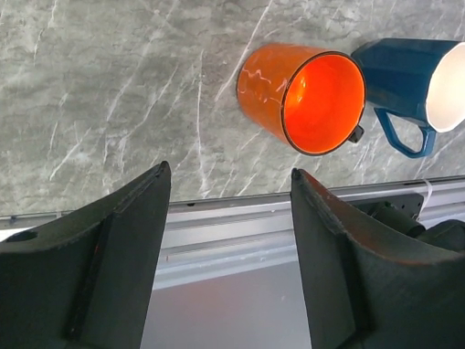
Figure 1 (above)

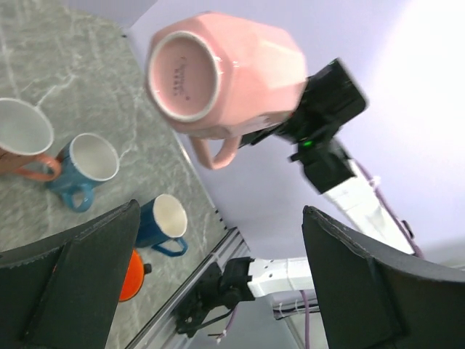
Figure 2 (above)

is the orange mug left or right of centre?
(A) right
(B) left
(B) left

